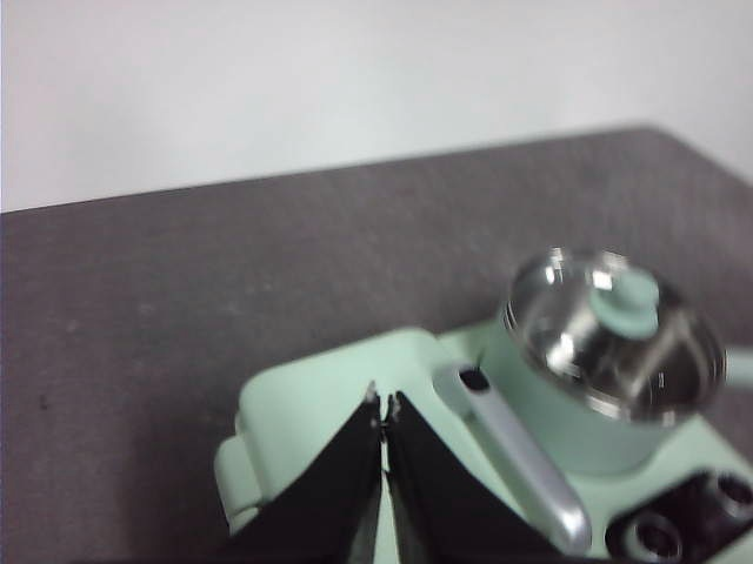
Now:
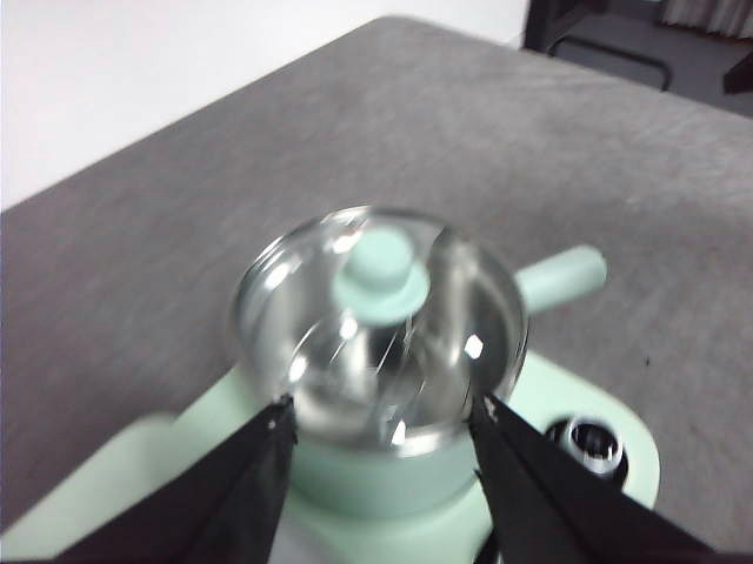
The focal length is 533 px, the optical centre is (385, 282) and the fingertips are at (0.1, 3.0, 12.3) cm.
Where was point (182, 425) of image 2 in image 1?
[441, 344]
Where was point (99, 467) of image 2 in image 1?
[389, 344]
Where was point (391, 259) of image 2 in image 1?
[644, 295]
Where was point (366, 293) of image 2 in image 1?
[615, 310]
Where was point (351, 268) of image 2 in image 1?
[611, 290]
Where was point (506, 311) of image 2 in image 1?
[703, 368]
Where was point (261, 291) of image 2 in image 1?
[537, 278]
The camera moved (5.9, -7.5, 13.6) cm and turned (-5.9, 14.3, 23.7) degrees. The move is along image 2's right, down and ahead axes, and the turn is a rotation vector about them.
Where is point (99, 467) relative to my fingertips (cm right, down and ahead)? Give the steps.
Match in image 1: (389, 344)
Lens distortion: small
With the camera's turn undone = (389, 344) rotated by (5.9, -14.3, -23.7) degrees = (272, 312)
Shift in x = 272 - 99 = 173 px
Pixels from centre = 272 - 385 = -113 px
Depth = (focal length * move right - pixels from centre * move ahead) / shift = (533 * 5.9 - (-113) * 13.6) / 173 = (3144.7 - (-1536.8)) / 173 = 4681.5 / 173 = 27.1 cm
Right of the camera ≈ -14.4 cm
Down from the camera ≈ 9.3 cm
Offset = (right, down, depth) - fingertips = (-14.4, 9.3, 27.1) - (0.1, 3.0, 12.3) = (-14.5, 6.3, 14.8) cm
Between the fingers? no
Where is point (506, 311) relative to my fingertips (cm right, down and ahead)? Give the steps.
Match in image 1: (703, 368)
Lens distortion: small
With the camera's turn undone = (703, 368) rotated by (5.9, -14.3, -23.7) degrees = (542, 213)
Shift in y = 213 - 311 = -98 px
Pixels from centre = 213 - 282 = -69 px
Depth = (focal length * move down - pixels from centre * move ahead) / shift = (533 * (-7.5) - (-69) * 13.6) / (-98) = (-3997.5 - (-938.4)) / (-98) = -3059.1 / (-98) = 31.2 cm
Right of the camera = (x - centre x) * depth / focal length = (506 - 385) * 31.2 / 533 = 7.1 cm
Down from the camera = (y - centre y) * depth / focal length = (311 - 282) * 31.2 / 533 = 1.7 cm
Offset = (right, down, depth) - fingertips = (7.1, 1.7, 31.2) - (0.1, 3.0, 12.3) = (7.0, -1.3, 18.9) cm
Between the fingers? no
